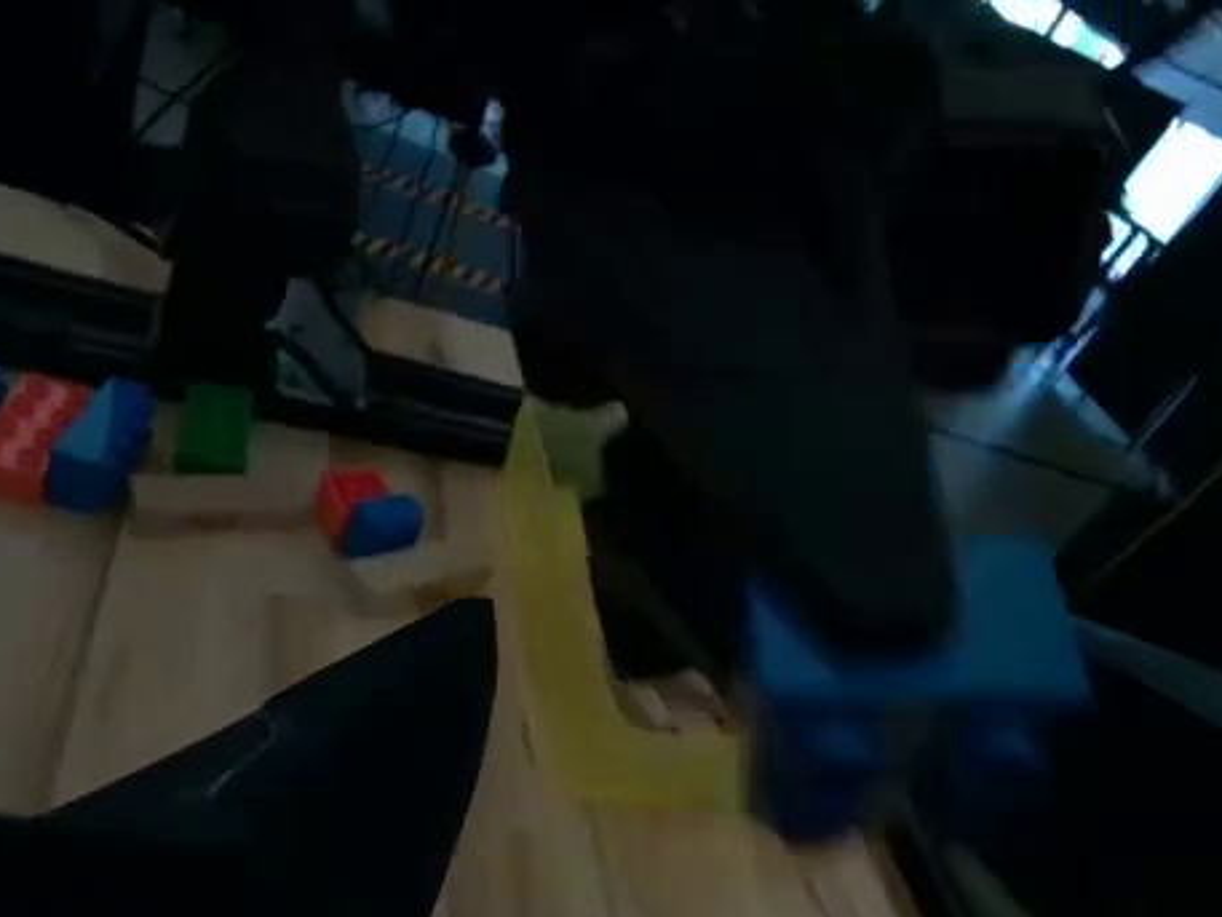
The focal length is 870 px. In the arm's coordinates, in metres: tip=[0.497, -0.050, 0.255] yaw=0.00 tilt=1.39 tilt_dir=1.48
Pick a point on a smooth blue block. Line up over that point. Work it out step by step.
Smooth blue block: pixel (102, 442)
Spot straight below the gripper: (763, 632)
Offset right in the picture ~ -0.191 m
Offset up in the picture ~ 0.253 m
Picture right, in the arm's axes = (cos(yaw), sin(yaw)) = (cos(0.00), sin(0.00)) = (1.000, 0.000)
Picture up, in the arm's axes = (-sin(yaw), cos(yaw)) = (0.000, 1.000)
Move = offset right * picture right + offset up * picture up = -0.191 * (1.000, 0.000) + 0.253 * (0.000, 1.000) = (-0.191, 0.253) m
Goal = tip + move = (0.497, -0.050) + (-0.191, 0.253) = (0.306, 0.203) m
Distance to move = sqrt((-0.191)**2 + 0.253**2) = 0.317 m
Lined up to begin with (within 0.02 m)? 0.317 >= 0.02, so no
